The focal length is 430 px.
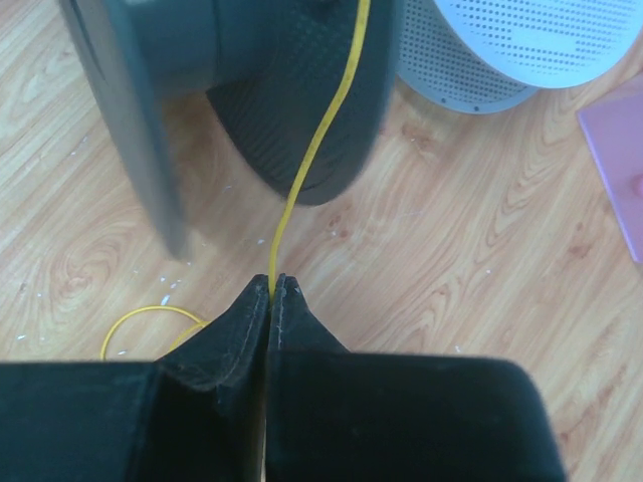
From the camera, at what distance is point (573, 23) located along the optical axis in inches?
11.13

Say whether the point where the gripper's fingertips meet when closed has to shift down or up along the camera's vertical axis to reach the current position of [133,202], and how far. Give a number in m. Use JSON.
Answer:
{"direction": "up", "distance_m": 0.040}

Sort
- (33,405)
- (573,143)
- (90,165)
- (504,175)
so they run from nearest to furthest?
(33,405) < (90,165) < (504,175) < (573,143)

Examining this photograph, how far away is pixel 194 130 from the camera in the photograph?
0.845ft

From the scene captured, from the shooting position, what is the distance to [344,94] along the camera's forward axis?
13.2 cm

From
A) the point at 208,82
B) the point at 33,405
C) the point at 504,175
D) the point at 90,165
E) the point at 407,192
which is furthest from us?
the point at 504,175

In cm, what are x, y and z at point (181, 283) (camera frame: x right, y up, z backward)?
(-8.6, -2.6, -25.7)

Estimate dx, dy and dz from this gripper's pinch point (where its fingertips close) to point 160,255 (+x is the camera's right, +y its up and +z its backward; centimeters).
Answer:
(-7.8, 0.8, -10.3)

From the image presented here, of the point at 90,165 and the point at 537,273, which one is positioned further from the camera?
the point at 537,273

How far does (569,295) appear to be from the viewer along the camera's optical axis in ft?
1.25

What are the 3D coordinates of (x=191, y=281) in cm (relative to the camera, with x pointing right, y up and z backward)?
(-8.0, -2.5, -25.9)

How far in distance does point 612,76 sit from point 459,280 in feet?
0.77

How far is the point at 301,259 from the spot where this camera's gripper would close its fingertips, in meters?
0.14

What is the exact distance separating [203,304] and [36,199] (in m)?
0.11

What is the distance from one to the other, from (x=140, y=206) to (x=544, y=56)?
0.26 m

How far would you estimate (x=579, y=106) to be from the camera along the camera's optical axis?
38.0cm

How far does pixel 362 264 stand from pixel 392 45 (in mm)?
200

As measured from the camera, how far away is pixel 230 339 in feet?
0.29

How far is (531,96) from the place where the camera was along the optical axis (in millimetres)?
359

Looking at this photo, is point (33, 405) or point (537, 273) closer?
point (33, 405)

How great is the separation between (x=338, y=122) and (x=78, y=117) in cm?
17.4

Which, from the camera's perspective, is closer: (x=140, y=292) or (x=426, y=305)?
(x=140, y=292)

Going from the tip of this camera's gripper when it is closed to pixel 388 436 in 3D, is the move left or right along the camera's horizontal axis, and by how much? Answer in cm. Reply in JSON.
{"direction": "right", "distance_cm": 2.3}

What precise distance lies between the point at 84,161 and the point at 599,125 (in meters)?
0.39

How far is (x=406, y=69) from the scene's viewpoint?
0.30 metres

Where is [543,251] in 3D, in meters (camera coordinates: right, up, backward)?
(0.180, -0.009, -0.367)

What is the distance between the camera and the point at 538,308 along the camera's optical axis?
366 millimetres
